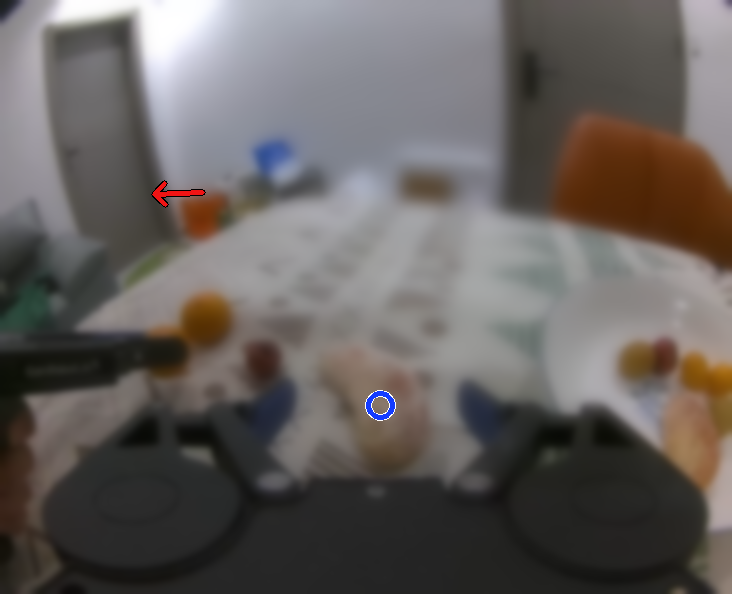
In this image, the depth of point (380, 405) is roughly 18 cm.
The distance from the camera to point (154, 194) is 219 cm.
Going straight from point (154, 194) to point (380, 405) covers 282 cm.
